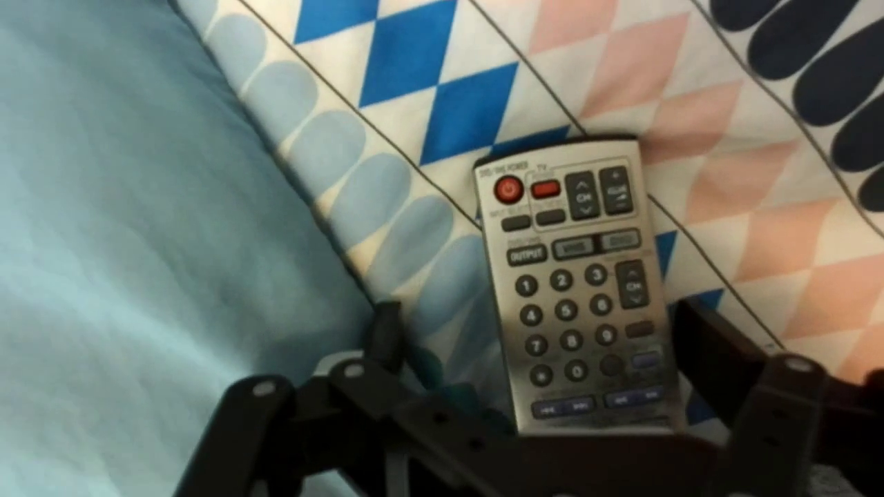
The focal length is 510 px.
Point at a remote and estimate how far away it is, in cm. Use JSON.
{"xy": [563, 199], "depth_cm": 14.4}
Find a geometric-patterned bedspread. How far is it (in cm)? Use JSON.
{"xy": [443, 81], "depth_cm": 14.9}
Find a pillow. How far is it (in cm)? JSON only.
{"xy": [179, 288], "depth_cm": 11.7}
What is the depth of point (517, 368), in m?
0.148
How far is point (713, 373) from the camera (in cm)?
13.7
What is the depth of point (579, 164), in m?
0.143
